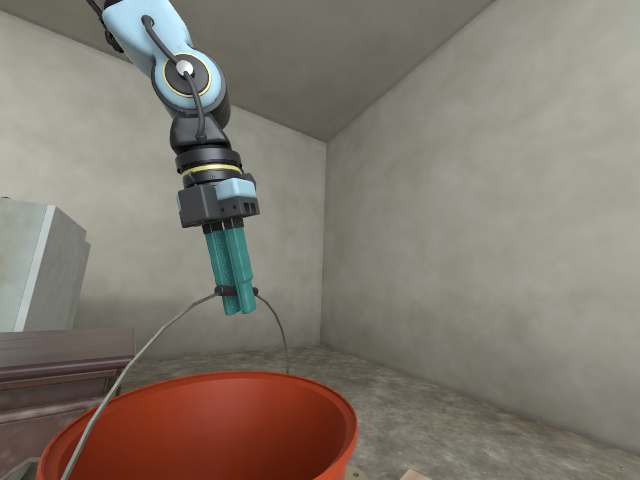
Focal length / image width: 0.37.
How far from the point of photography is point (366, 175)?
112.01 inches

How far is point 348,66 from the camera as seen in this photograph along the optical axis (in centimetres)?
245.6

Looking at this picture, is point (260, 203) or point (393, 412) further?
point (260, 203)

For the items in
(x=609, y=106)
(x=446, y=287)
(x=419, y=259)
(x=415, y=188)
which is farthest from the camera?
(x=415, y=188)

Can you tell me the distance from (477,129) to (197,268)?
2.721 metres

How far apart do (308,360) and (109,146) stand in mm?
2707

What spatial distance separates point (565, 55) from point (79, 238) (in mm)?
2665

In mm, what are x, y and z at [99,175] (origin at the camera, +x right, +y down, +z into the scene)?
(-1957, -572, 2237)

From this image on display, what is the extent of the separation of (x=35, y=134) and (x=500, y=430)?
12.362 feet

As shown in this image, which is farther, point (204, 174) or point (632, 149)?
point (632, 149)

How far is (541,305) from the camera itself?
1404mm

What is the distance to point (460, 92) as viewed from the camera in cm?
200.5

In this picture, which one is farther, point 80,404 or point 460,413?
point 460,413

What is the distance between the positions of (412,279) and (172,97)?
2159 millimetres

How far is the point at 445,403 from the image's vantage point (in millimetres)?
1535

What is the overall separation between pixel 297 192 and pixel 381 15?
6.314 ft

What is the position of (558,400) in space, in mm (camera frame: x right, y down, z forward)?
(1226, 825, 1295)

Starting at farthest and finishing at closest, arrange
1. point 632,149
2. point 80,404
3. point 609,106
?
point 609,106 → point 632,149 → point 80,404

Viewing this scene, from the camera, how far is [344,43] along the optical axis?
2231mm

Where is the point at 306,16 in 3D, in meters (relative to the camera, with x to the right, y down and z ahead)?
(-0.108, -1.795, 2.024)

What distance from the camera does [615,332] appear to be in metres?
1.168

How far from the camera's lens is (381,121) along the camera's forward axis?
2.758 metres

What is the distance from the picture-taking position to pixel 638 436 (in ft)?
3.528
